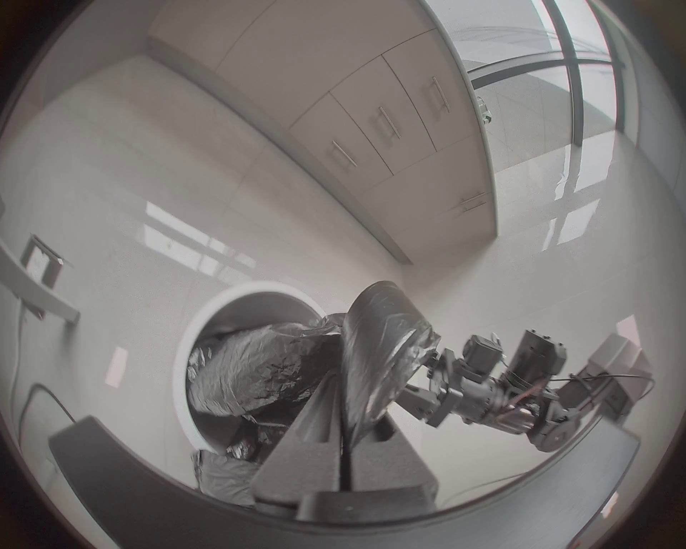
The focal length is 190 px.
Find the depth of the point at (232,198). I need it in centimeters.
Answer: 47.3
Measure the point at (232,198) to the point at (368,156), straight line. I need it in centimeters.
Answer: 56.8
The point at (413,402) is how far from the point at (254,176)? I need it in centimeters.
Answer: 72.3
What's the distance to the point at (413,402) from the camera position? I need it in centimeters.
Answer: 14.0
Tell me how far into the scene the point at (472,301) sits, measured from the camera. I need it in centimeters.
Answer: 102.4
